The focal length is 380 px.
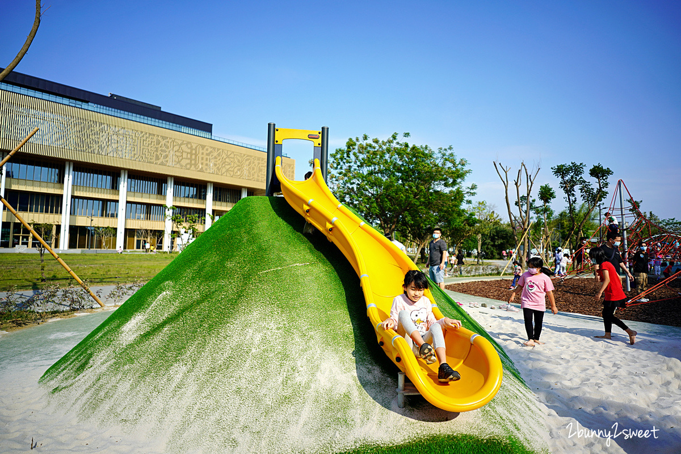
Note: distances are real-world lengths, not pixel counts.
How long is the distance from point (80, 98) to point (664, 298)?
199ft

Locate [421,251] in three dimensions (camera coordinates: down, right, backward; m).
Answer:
(2.88, 9.49, -44.25)

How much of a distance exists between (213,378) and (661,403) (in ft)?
17.0

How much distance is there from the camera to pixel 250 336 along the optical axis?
4758 mm

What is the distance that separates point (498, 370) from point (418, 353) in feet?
2.64

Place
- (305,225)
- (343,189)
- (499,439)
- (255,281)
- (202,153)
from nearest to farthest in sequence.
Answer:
1. (499,439)
2. (255,281)
3. (305,225)
4. (343,189)
5. (202,153)

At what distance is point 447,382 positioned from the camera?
3.82 m

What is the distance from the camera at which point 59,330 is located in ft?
27.6

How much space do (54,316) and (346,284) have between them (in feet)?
29.1

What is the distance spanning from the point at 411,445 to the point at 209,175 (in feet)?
174

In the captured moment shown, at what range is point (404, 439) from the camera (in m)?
3.57

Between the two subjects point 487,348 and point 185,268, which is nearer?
point 487,348

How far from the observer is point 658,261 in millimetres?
23094

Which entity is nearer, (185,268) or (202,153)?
(185,268)

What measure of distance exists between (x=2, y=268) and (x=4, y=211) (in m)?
30.7

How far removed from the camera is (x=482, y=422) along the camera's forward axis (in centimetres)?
382

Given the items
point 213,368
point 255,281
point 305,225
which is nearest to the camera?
point 213,368

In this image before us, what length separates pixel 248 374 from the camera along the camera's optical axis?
4.33m

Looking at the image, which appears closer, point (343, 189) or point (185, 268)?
point (185, 268)

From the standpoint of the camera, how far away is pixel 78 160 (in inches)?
1700

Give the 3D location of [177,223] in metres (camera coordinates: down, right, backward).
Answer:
(-0.29, -12.91, -30.05)

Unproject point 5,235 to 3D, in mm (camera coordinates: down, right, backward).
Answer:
(1003, -38216, -43312)

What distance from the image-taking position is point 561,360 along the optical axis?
608 centimetres
